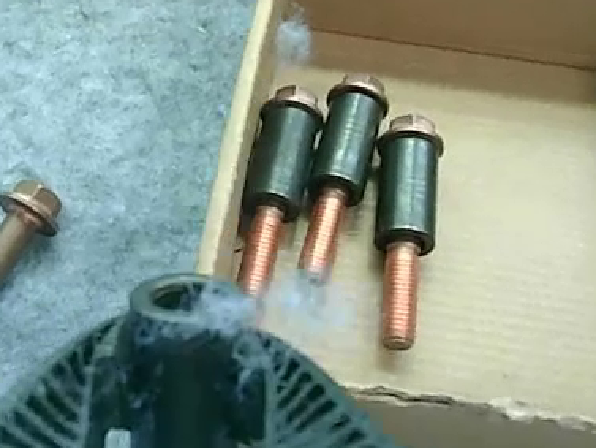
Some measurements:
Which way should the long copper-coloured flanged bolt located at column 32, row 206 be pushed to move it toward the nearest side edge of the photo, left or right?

Left

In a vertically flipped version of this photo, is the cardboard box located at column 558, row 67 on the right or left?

Right

